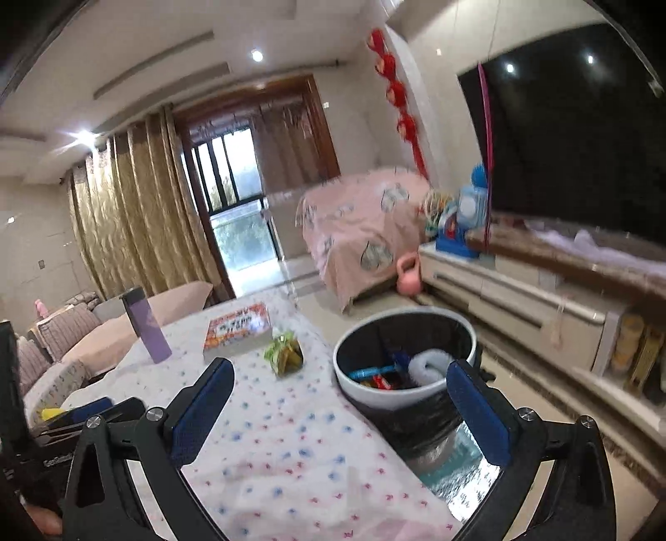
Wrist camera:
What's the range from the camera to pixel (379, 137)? about 2.140 metres
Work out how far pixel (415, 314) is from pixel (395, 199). about 1.261 metres
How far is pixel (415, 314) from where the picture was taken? about 0.413 metres
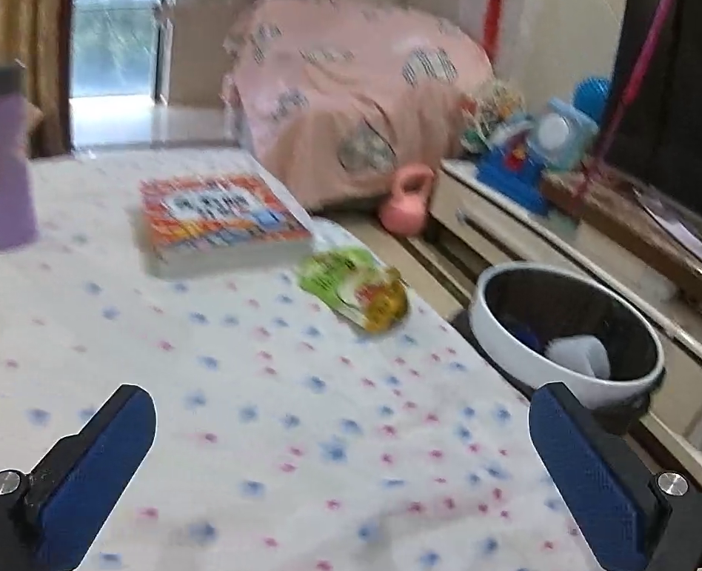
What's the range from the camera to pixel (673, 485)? about 0.065 metres
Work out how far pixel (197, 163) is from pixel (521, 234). about 0.915 metres
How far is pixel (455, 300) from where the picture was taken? about 1.370 metres
